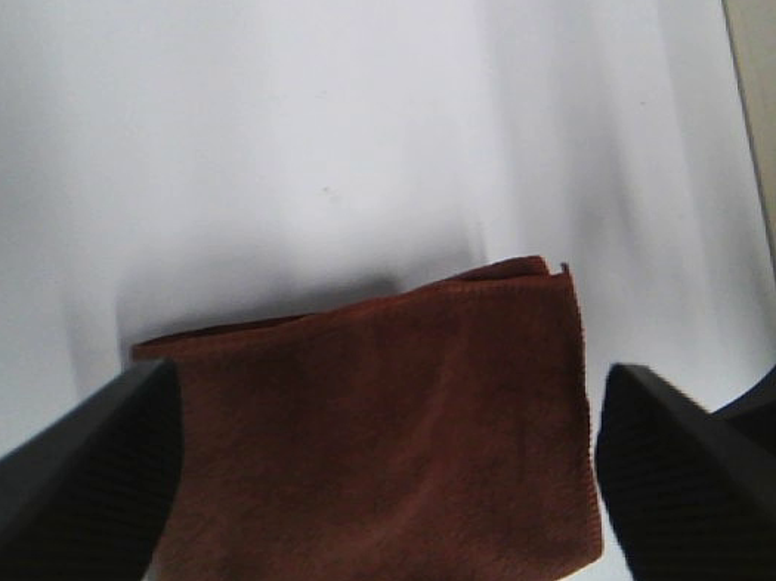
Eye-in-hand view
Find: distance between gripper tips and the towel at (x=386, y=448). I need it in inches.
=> 5.7 in
